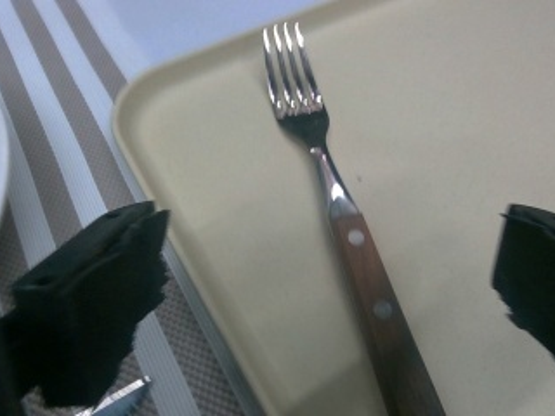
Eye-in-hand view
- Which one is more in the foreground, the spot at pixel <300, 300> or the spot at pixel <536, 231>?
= spot at pixel <536, 231>
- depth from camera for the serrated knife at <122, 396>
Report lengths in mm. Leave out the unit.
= 122
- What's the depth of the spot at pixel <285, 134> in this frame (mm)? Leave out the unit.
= 172
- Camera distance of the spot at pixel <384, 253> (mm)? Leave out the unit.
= 141
